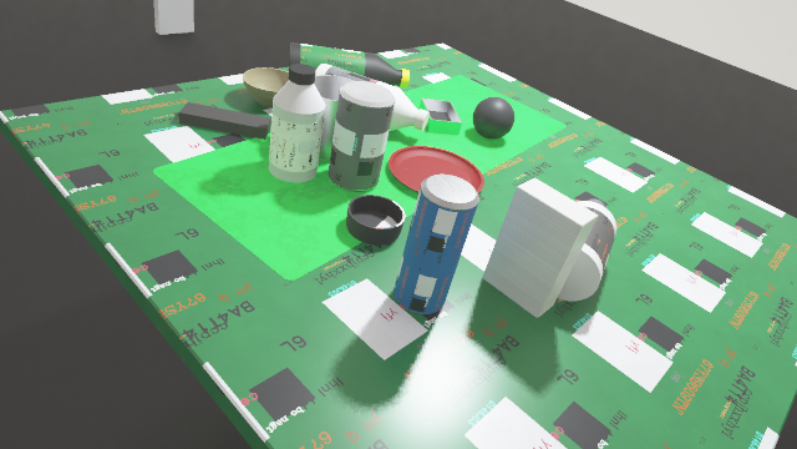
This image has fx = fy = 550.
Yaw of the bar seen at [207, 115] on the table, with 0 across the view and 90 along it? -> 2°.
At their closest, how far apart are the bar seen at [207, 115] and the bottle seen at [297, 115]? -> 4.9 centimeters.
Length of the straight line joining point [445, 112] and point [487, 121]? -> 10.8 centimeters.
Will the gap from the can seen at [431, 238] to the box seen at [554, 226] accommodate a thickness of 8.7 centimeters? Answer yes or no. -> No.
